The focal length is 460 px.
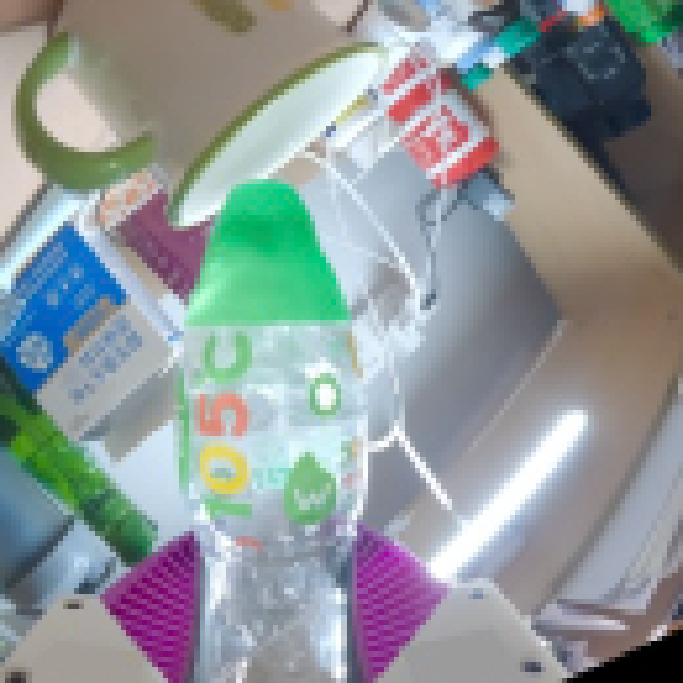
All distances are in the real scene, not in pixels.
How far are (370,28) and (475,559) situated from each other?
450mm

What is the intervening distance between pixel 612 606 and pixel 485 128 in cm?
48.4

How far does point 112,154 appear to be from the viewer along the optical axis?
107mm

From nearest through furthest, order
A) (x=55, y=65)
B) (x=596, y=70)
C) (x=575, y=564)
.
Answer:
(x=55, y=65)
(x=575, y=564)
(x=596, y=70)

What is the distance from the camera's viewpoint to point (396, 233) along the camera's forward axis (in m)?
0.66

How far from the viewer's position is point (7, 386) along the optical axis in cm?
31.7

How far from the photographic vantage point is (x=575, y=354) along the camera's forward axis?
21.40 inches

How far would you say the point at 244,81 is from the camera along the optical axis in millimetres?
106

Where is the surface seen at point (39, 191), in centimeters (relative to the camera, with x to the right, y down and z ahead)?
(-17.2, -8.9, 21.5)

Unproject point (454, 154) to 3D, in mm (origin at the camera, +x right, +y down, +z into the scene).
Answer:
(129, -203, 467)

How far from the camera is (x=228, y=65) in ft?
0.35

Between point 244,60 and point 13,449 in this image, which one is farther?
point 13,449

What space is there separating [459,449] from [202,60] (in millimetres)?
695

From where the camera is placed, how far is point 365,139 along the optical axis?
0.35 metres

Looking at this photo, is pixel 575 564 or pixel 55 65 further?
pixel 575 564

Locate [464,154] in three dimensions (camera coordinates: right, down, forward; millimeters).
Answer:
(142, -204, 467)

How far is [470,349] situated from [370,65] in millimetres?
629

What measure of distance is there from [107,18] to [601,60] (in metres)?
0.62

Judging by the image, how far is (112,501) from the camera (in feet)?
1.15

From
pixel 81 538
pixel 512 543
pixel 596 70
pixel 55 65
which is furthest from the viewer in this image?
pixel 596 70

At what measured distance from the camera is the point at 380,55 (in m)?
0.13

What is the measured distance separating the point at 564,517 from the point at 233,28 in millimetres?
412

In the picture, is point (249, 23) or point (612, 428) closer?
point (249, 23)
